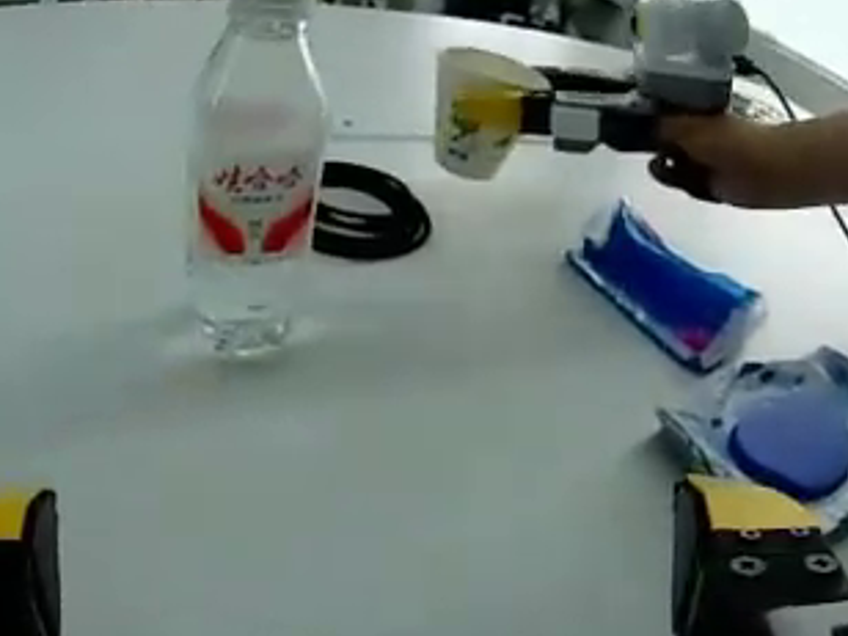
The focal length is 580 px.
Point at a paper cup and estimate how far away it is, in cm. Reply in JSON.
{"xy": [485, 89], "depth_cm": 36.8}
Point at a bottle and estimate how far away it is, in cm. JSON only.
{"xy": [257, 97], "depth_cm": 20.3}
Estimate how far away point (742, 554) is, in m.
0.067
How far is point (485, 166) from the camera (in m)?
0.411
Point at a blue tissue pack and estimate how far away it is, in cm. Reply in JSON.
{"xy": [697, 312], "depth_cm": 33.2}
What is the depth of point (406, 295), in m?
0.334
